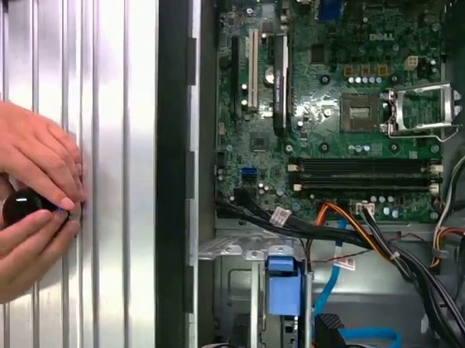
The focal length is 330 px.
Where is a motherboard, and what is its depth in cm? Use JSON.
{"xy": [332, 116], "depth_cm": 36.5}
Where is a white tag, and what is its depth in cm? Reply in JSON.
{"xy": [280, 215], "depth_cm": 29.7}
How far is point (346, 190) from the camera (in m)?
0.357
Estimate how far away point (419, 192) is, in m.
0.360
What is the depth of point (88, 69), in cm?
36.5
